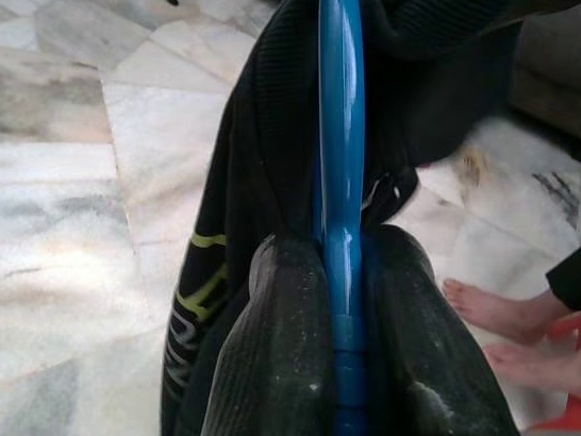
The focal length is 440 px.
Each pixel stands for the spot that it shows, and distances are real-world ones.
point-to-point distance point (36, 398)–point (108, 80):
795 mm
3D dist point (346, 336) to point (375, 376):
9 mm
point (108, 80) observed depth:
1149 mm
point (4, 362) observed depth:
724 mm
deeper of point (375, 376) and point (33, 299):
point (33, 299)
